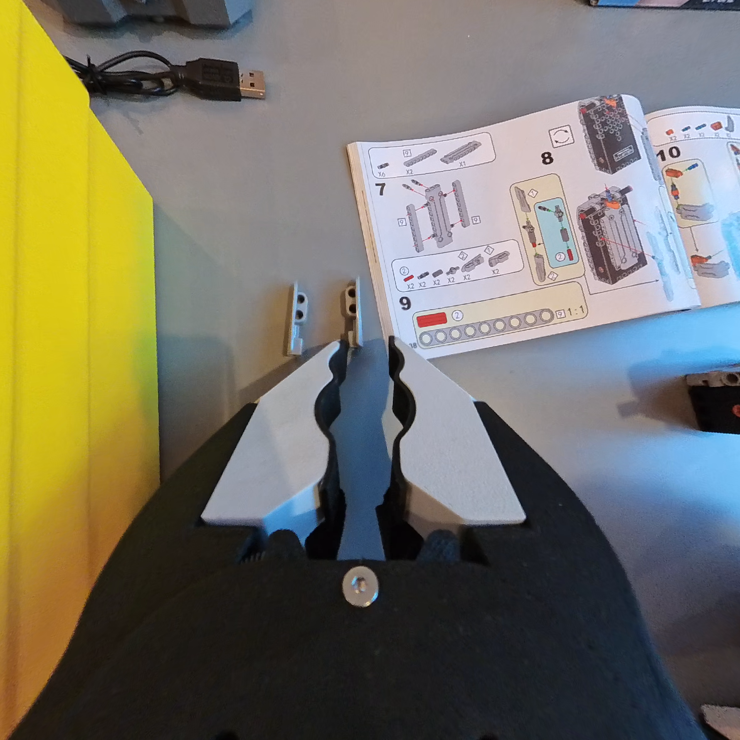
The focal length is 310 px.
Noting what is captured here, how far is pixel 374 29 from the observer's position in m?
0.183

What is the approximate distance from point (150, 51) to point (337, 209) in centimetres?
13.0

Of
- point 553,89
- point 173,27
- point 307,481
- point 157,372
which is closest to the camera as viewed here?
point 307,481

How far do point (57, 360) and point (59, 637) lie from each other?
0.071m

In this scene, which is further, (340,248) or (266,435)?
(340,248)

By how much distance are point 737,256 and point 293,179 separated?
25.6 cm

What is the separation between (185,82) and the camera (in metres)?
0.160

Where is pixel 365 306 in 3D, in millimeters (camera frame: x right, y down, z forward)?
(-2, -34, 163)

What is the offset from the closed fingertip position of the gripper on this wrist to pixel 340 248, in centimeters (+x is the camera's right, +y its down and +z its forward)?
(-1.5, -5.1, 1.3)

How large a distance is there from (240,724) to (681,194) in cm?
29.0

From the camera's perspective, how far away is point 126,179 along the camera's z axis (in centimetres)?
13.2

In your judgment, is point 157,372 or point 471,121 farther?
point 471,121

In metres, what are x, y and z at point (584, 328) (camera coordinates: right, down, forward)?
(0.113, -0.022, 0.164)

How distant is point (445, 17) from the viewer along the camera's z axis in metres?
0.189

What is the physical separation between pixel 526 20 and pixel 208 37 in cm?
19.3

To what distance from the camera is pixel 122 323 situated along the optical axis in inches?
4.69

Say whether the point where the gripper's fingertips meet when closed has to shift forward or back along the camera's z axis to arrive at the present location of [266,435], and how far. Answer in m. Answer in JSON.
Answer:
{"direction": "back", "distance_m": 0.069}

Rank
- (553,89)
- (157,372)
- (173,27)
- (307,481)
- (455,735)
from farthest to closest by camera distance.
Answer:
(553,89), (173,27), (157,372), (307,481), (455,735)

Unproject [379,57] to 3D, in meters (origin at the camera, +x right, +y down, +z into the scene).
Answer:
(0.006, -0.182, 0.181)

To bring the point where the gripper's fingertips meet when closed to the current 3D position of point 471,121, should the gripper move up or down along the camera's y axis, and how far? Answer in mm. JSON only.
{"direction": "up", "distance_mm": 132}

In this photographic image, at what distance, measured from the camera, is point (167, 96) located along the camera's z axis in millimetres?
165

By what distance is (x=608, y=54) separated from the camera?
199mm

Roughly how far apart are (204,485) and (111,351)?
0.076 metres

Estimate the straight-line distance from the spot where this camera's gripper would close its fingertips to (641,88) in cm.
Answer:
24.4

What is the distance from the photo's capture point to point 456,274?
6.63 inches

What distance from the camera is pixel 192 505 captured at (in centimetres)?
6.7

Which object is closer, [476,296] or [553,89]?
[476,296]
